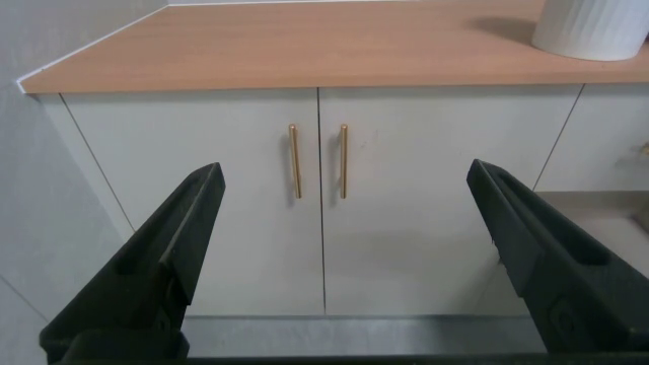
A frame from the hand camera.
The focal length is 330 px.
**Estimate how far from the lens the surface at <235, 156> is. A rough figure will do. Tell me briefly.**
The distance between the lens and the surface at <235, 156> is 562 millimetres.

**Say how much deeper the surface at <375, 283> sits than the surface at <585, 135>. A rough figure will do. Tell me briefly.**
The extra depth of the surface at <375, 283> over the surface at <585, 135> is 266 millimetres.

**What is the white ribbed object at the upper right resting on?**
It is resting on the wood-coloured countertop.

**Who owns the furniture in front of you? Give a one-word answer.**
Unknown

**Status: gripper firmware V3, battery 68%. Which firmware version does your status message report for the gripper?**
Firmware V3

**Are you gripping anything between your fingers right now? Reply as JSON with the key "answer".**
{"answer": "no"}

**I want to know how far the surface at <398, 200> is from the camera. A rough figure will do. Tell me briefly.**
From the lens, the surface at <398, 200> is about 629 millimetres away.

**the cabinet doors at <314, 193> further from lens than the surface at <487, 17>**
no

